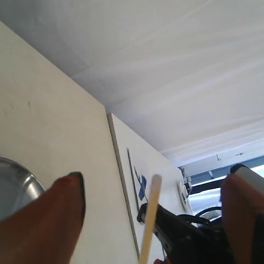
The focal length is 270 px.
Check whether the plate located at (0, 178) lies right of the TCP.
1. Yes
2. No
2
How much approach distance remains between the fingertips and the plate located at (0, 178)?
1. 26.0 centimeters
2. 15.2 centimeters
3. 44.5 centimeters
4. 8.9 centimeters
1
